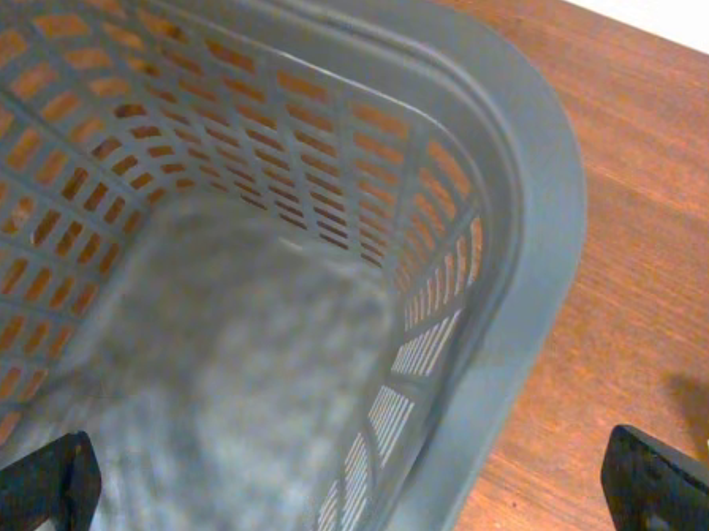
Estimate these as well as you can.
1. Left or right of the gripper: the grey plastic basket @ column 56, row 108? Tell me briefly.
Left, no doubt.
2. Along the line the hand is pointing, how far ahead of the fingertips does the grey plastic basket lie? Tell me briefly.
Roughly 0.241 m ahead of the tips.
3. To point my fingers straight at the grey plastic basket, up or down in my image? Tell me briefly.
Move up in the image.
